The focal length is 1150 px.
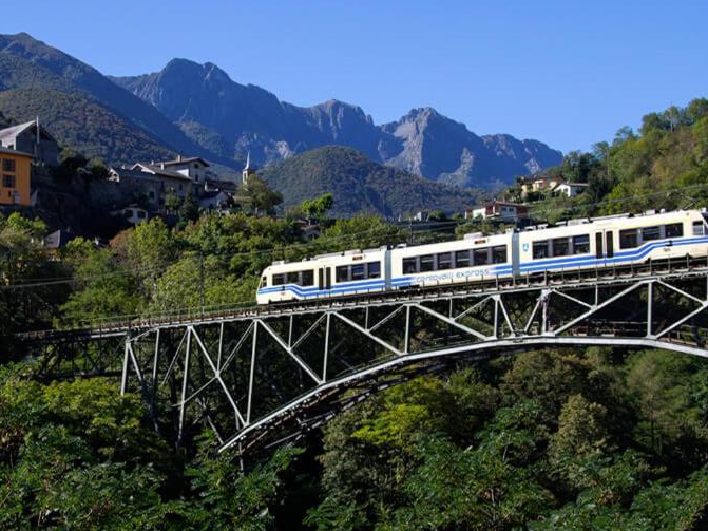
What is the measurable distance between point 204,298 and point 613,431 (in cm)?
2092

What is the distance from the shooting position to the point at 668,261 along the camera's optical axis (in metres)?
35.7

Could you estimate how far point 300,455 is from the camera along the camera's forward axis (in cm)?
5011

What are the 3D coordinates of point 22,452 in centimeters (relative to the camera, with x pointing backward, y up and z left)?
(-2955, -478, 849)

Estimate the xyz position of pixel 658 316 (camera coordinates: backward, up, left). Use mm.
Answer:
(-59931, -2612, -15743)

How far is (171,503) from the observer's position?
29532 millimetres

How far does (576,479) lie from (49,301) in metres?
37.6

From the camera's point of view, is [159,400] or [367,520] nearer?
[367,520]

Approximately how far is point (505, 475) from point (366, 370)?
26.3 feet

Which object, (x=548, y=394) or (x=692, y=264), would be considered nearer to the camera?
(x=692, y=264)

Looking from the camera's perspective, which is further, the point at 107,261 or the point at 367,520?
the point at 107,261

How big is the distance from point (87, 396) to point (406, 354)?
13.4 metres

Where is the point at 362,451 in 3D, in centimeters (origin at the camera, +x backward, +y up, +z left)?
(-4714, -755, -34)

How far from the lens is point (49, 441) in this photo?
29.9 meters

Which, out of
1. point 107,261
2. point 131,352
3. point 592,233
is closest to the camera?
point 592,233

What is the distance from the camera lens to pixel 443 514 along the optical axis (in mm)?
33000

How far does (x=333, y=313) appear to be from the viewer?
140 ft

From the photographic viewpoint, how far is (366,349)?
180ft

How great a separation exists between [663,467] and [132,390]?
23.8m

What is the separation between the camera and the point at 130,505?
2746cm

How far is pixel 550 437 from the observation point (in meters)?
49.6

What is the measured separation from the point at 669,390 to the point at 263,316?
98.5ft

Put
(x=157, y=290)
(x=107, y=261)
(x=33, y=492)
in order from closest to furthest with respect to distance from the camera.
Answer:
(x=33, y=492), (x=157, y=290), (x=107, y=261)
